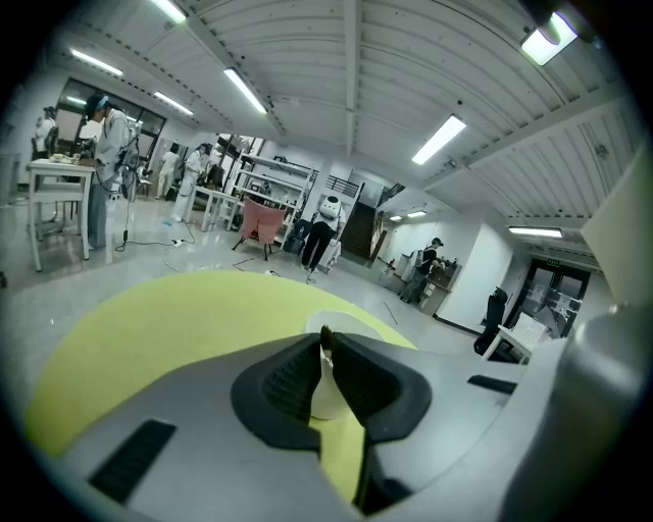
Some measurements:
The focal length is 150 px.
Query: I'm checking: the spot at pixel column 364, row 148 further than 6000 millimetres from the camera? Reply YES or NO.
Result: NO
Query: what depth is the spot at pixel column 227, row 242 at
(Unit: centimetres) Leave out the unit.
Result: 262.1
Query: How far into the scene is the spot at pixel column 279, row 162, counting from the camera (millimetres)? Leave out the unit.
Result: 3304
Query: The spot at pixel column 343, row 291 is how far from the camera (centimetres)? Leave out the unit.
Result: 272.5
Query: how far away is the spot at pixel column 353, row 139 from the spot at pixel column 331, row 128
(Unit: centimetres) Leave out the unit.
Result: 59.2
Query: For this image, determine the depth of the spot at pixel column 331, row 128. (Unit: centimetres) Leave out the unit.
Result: 299.5
